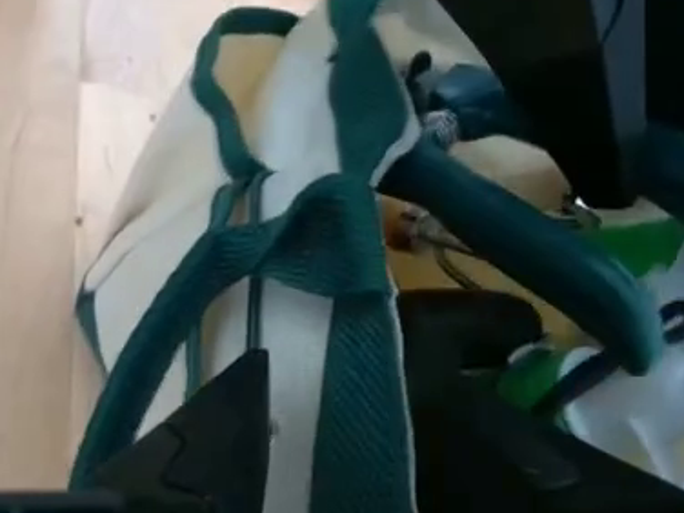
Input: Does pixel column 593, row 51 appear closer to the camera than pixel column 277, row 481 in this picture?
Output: no
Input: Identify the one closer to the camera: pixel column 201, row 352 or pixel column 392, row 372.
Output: pixel column 392, row 372
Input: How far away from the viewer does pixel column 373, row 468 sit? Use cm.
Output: 8.8
